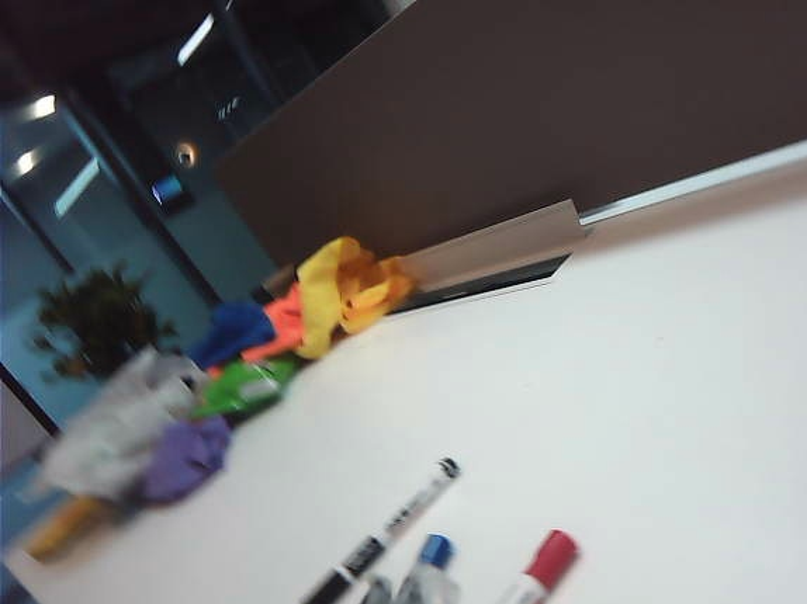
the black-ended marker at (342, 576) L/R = left
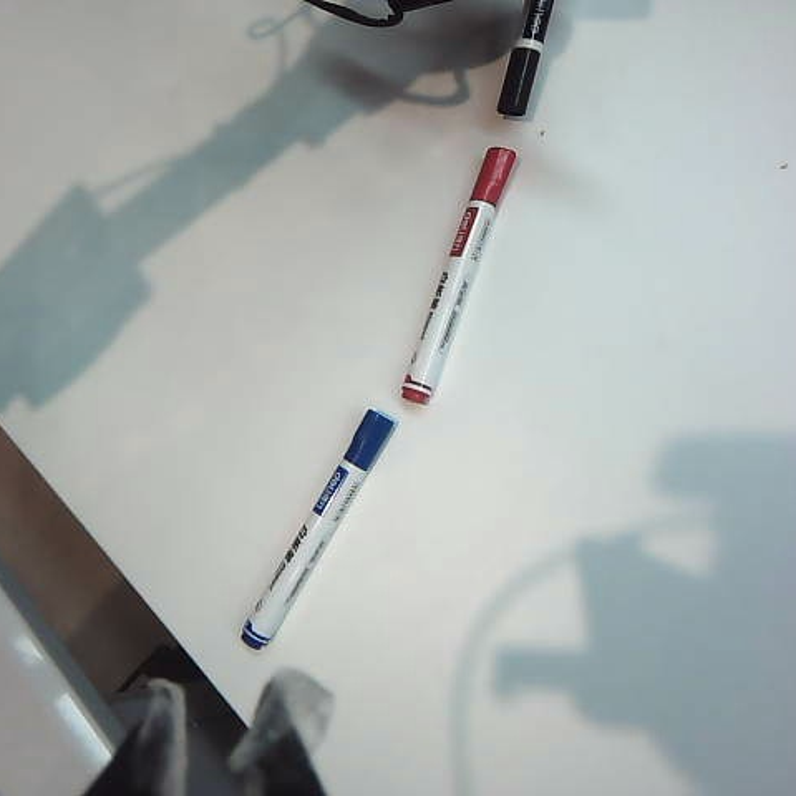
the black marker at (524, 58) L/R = right
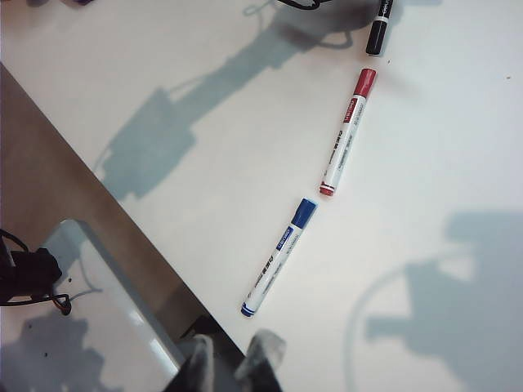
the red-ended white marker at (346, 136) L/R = right
